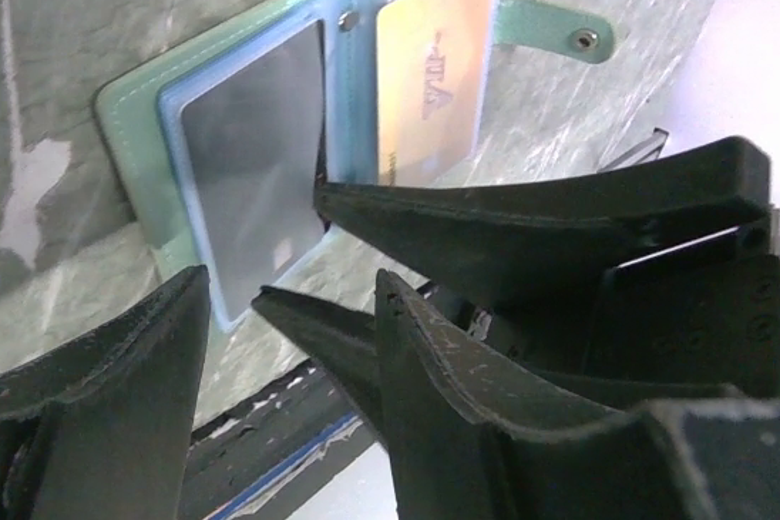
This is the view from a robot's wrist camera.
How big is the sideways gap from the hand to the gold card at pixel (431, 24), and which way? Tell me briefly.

Looks like 4.1cm to the right.

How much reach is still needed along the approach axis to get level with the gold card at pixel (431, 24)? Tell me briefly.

8.4cm along the approach axis.

